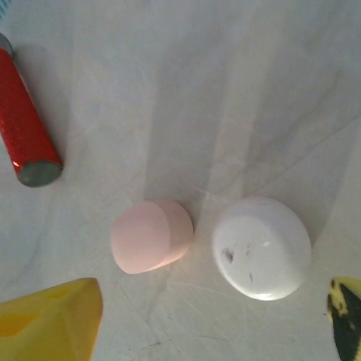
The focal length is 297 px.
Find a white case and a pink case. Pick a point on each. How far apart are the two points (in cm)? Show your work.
White case: at (261, 247), depth ≈ 13.4 cm
Pink case: at (153, 236), depth ≈ 17.3 cm
Offset in the image plane ≈ 5.6 cm
Depth offset = 17.3 - 13.4 = 3.9 cm
Total distance = sqrt(offset in the image plane^2 + depth offset^2) = sqrt(5.6^2 + 3.9^2) = 6.8 cm
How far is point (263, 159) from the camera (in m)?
0.157
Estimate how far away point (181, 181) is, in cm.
19.3
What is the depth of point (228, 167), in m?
0.171
